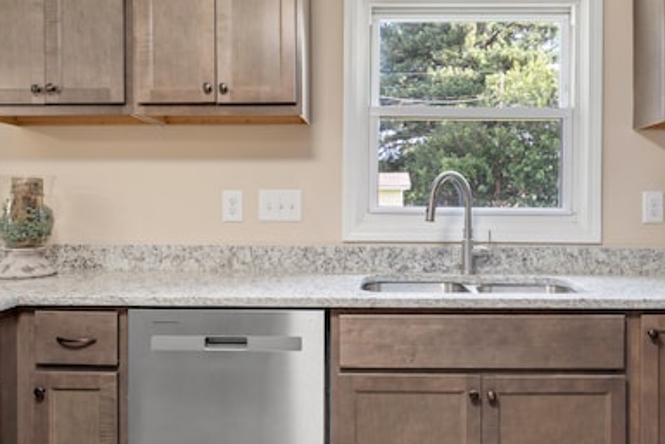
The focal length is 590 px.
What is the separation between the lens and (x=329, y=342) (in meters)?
1.80

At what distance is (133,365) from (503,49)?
1.81 meters

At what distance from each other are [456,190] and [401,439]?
103 centimetres

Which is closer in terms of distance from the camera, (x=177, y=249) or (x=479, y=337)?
(x=479, y=337)

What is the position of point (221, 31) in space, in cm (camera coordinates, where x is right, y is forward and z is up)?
(-38, 207, 66)

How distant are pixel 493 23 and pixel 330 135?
815mm

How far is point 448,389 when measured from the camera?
176cm

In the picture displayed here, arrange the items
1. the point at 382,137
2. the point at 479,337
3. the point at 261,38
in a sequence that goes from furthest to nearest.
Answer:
the point at 382,137
the point at 261,38
the point at 479,337

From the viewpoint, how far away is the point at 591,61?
2.26 m

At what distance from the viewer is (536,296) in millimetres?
1751

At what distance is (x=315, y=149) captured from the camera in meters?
2.38

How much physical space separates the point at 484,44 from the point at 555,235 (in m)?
0.83

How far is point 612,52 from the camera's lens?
2252 mm

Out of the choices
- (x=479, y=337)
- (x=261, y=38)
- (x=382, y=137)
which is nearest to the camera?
(x=479, y=337)

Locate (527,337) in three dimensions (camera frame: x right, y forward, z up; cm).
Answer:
(58, 173, -35)

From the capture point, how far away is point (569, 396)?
1.73 metres

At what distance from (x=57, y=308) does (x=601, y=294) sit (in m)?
1.68

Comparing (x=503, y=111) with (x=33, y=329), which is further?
(x=503, y=111)

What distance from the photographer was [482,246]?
7.60ft

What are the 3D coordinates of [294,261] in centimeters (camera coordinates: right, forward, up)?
(-15, 237, -16)

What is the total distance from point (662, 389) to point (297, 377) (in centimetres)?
109

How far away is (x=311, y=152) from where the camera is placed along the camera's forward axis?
238cm

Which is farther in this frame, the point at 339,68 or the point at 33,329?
the point at 339,68
